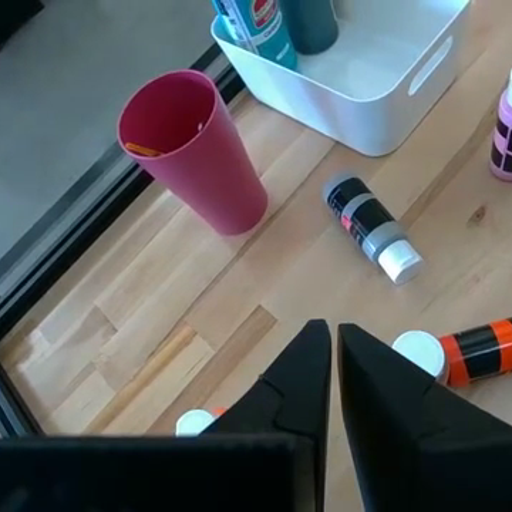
A graduated filter darkens the photo progressively toward its top edge. Which of the magenta plastic cup or the orange-and-black striped bottle at column 511, row 343 gets darkened more?

the magenta plastic cup

Camera's-eye view: which sideways move, right or left, would risk hitting the orange-and-black striped bottle at column 511, row 343?

right

Which direction should a lid resting on the magenta plastic cup be shifted in the image to cover the orange-and-black striped bottle at column 511, row 343 instead, right or left?

right

Which is nearer to bumping into the top border of the picture: the magenta plastic cup or the orange-and-black striped bottle at column 511, row 343?

the magenta plastic cup

